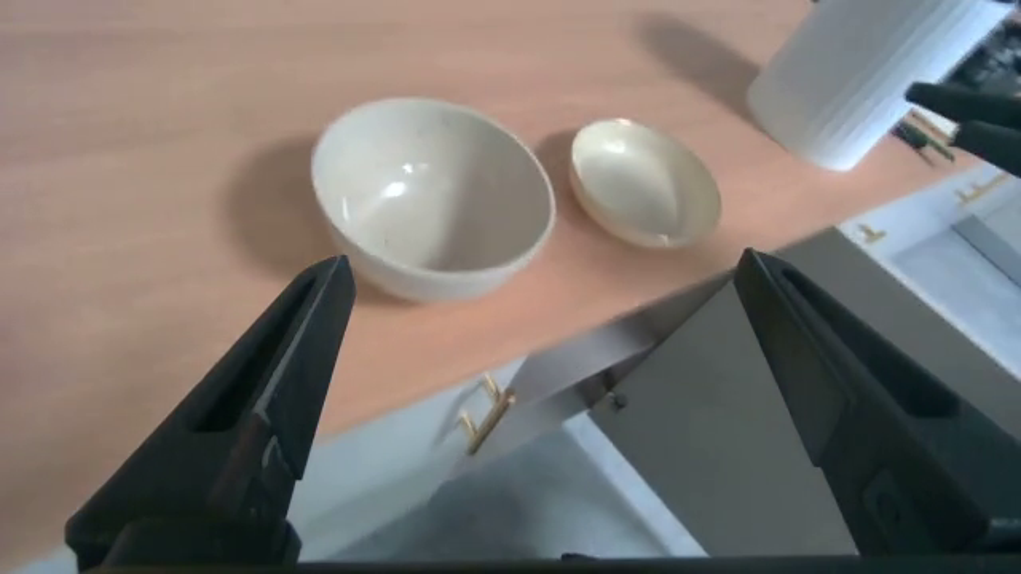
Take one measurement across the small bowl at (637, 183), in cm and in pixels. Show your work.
Physical size ≈ 14.2 cm
Endpoints: (572, 151), (717, 223)
Apparent size = √((717 − 572)² + (223 − 151)²) = 162 px
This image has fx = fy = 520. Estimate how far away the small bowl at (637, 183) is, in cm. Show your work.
Distance from the camera = focal length × physical size ÷ apparent size = 520 × 14.2 ÷ 162 = 45.6 cm
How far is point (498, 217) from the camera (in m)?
0.368
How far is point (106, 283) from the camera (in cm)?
28.8
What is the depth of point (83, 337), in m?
0.271
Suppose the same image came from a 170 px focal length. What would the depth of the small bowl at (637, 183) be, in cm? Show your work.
Distance from the camera = focal length × physical size ÷ apparent size = 170 × 14.2 ÷ 162 = 14.9 cm
